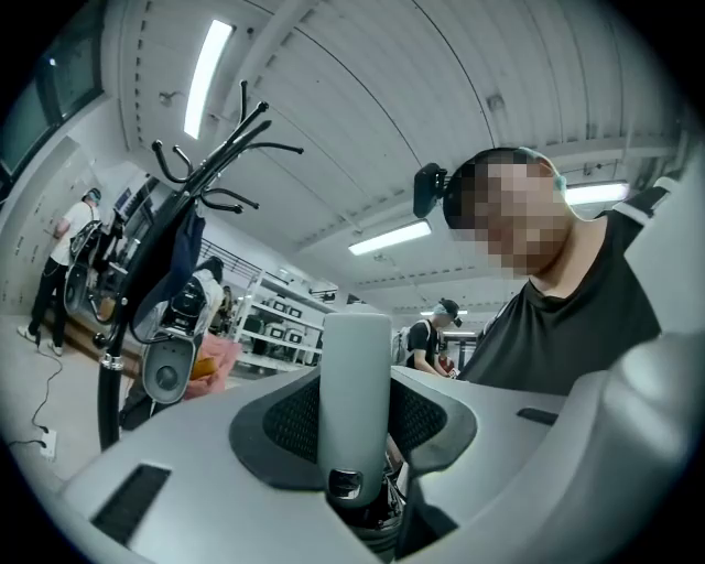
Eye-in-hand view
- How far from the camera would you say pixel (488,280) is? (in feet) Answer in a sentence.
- Pixel (488,280) sits about 8.8 ft away.
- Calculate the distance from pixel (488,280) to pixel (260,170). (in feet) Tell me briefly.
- Estimated: 13.7 ft.
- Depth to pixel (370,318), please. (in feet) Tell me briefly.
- 0.3 ft.
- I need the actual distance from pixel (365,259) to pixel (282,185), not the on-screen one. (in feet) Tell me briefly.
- Roughly 6.3 ft.
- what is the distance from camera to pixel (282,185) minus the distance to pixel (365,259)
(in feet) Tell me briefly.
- Close to -4.0 ft.
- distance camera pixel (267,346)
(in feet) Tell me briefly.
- Depth: 9.0 ft.
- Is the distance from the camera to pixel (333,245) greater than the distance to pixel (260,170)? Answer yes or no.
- Yes.
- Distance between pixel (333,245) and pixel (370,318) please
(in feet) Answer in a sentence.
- The distance is about 9.8 ft.
